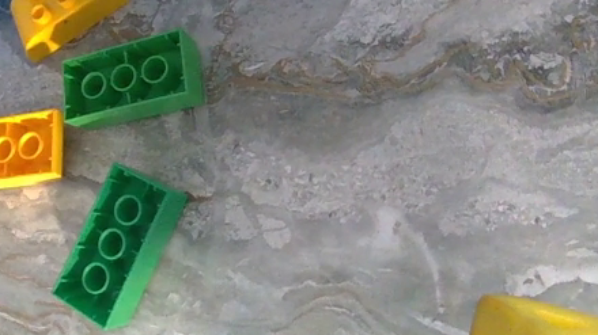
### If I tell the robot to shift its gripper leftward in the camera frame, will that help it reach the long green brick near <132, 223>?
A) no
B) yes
B) yes

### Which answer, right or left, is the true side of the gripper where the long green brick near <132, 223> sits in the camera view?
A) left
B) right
A) left

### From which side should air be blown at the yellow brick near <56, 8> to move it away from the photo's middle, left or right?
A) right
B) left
A) right

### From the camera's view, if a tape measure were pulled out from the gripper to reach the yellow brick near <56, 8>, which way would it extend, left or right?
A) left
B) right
A) left

